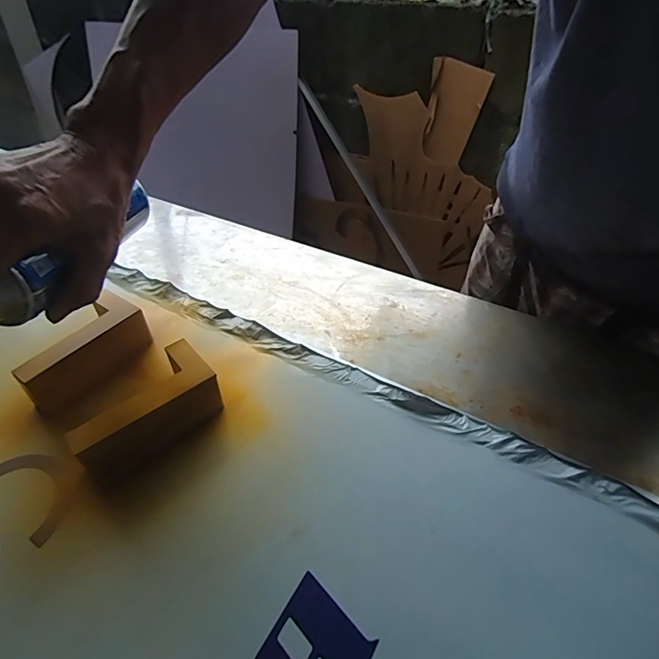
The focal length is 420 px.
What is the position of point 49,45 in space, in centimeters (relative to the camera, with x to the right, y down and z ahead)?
(-103.1, -104.5, 155.8)

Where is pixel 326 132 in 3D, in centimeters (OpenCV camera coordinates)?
(-1.0, -55.9, 120.4)

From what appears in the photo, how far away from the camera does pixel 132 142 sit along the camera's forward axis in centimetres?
30.7

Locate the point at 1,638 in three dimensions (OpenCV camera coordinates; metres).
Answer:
(-0.194, 0.183, 0.251)

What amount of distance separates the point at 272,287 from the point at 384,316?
146 mm

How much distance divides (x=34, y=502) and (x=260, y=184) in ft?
3.515

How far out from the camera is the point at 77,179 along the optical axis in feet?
0.931

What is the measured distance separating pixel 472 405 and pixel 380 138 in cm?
94.4

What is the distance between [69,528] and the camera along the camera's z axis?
294 millimetres

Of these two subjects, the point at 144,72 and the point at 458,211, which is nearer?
the point at 144,72

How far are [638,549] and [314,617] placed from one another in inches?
9.77

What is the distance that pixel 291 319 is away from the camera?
1.588ft

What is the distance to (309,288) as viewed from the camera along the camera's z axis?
52.7cm

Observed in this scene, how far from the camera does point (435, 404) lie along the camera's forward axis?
35.6cm

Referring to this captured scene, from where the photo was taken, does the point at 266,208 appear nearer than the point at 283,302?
No

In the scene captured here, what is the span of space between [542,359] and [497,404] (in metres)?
0.092

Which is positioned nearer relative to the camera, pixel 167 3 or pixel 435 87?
pixel 167 3

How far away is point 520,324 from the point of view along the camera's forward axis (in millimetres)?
480

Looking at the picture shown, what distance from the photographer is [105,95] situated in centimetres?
30.3

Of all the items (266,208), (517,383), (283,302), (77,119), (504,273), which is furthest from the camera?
(266,208)

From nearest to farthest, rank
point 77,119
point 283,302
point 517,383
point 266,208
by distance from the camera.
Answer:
point 77,119, point 517,383, point 283,302, point 266,208

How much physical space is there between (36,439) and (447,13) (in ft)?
3.678

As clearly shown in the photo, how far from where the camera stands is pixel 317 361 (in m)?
0.398
